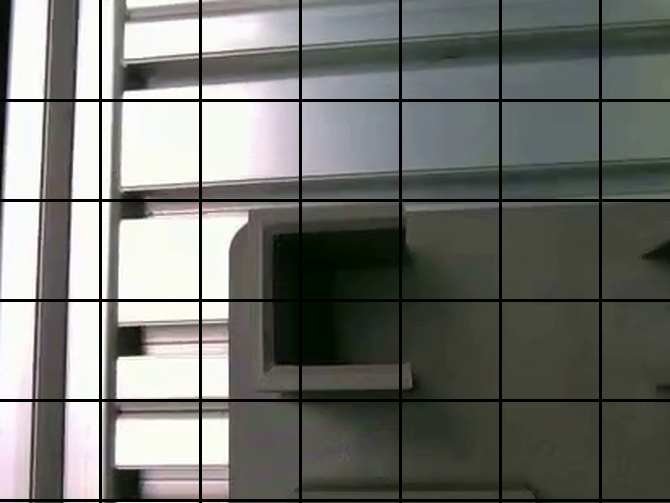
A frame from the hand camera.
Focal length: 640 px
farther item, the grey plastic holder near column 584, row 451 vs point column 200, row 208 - Point column 200, row 208
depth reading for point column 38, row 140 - 22.5 centimeters
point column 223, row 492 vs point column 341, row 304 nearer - Point column 341, row 304
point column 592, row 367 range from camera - 15.6 centimeters
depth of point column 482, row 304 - 16.2 centimeters
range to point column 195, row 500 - 19.7 centimeters
